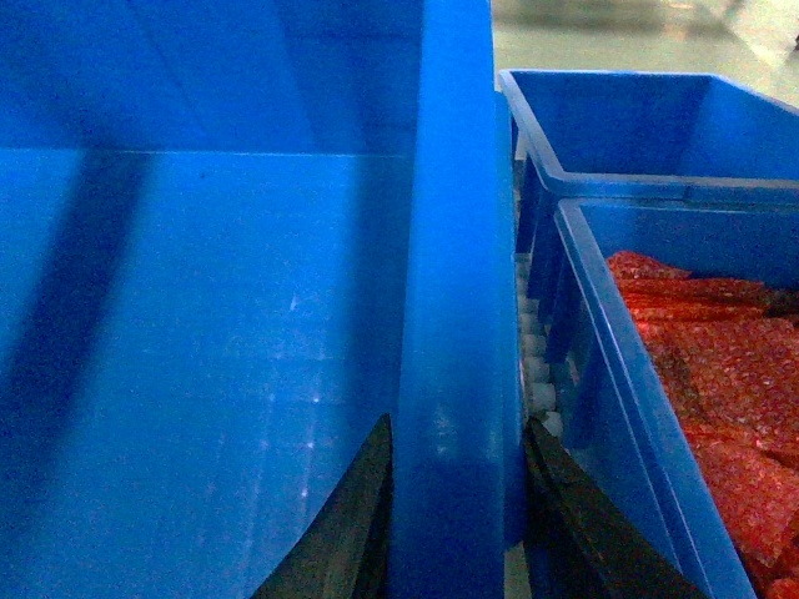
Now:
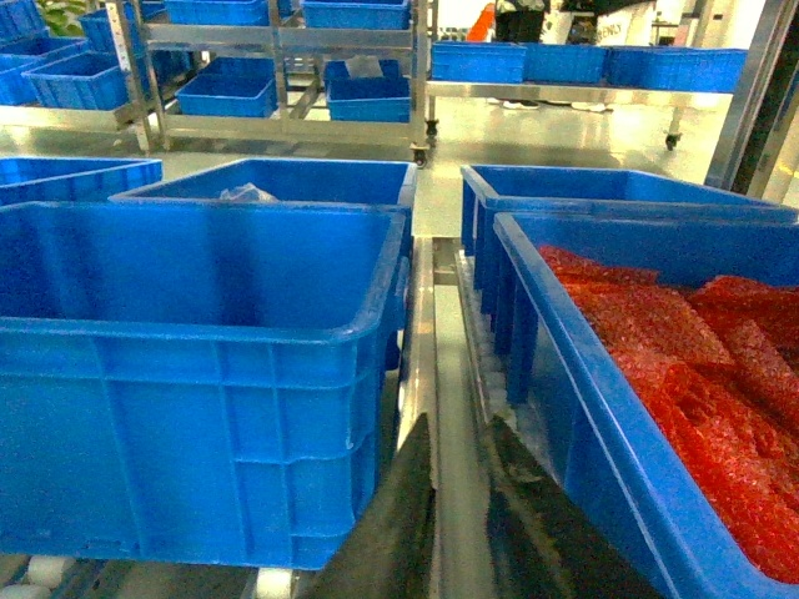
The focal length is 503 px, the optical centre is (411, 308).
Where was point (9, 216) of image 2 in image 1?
out of view
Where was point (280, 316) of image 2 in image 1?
hidden
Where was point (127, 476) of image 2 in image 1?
out of view
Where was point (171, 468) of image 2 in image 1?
out of view
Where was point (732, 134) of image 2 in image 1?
out of view
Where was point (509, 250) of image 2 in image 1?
[588, 293]
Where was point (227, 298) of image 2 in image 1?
hidden
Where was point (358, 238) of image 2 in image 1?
hidden
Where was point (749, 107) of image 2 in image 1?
out of view
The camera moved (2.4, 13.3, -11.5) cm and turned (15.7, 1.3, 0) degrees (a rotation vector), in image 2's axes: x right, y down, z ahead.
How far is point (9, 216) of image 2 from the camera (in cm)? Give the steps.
In image 1: out of view, so can't triangulate
Depth ~ 52.1 cm
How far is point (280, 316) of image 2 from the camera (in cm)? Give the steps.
In image 1: hidden, so can't triangulate
Depth ~ 59.6 cm
